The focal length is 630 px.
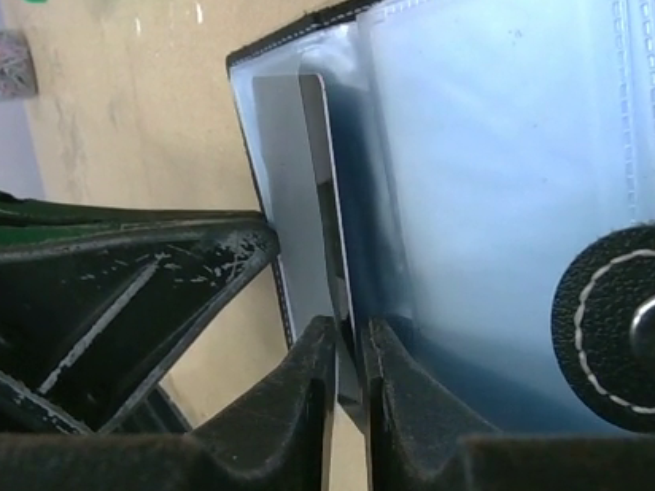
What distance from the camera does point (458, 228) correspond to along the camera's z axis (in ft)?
0.389

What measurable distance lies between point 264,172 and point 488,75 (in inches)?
3.74

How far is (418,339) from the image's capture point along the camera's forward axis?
0.139 meters

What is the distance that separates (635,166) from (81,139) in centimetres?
41.4

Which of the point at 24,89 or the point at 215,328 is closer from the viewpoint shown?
the point at 215,328

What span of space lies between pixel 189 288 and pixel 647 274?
0.132m

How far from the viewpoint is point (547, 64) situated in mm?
90

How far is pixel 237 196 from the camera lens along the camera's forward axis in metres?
0.229

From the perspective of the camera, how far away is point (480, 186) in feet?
0.362

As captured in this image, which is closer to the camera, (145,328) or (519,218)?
(519,218)

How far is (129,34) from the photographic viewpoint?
29.0 centimetres

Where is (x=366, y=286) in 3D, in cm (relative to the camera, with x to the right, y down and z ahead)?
(1.0, 1.0, 15.4)

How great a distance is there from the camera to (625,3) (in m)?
0.078

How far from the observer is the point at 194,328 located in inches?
7.30

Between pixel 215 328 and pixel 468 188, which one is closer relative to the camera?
pixel 468 188

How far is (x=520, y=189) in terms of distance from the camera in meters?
0.102

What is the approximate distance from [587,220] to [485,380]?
0.045 meters

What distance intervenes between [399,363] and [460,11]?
0.060 metres

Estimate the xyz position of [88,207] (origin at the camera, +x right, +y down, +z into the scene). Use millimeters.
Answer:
(-73, -12, 195)

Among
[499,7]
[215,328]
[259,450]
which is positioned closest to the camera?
[259,450]

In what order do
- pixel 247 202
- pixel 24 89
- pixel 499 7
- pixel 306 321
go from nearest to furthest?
pixel 499 7
pixel 306 321
pixel 247 202
pixel 24 89

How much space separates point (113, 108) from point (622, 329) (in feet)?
1.037

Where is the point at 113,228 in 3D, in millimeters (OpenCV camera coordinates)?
(-60, -5, 178)
